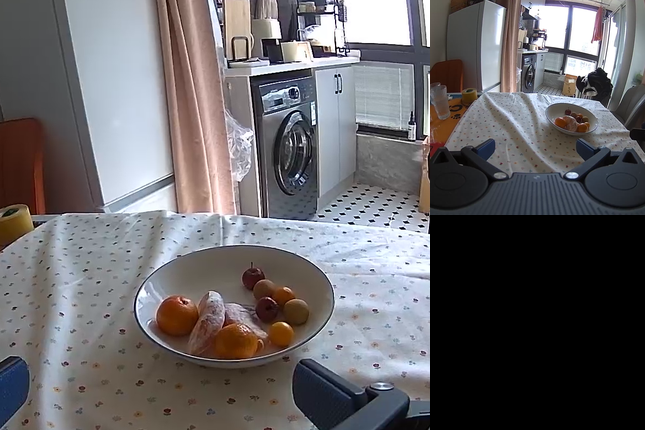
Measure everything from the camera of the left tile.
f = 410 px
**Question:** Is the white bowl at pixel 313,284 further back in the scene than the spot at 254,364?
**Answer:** yes

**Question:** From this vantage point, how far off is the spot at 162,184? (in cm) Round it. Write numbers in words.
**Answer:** one hundred forty-five centimetres

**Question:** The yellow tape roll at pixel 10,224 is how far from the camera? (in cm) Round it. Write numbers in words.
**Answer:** sixty-eight centimetres

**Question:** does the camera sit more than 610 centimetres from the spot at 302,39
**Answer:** no

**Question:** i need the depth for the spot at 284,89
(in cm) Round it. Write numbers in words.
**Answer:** one hundred ninety-seven centimetres

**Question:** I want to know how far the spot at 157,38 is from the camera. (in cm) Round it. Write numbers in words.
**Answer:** one hundred thirty-three centimetres

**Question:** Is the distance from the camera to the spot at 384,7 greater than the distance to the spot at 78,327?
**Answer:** yes

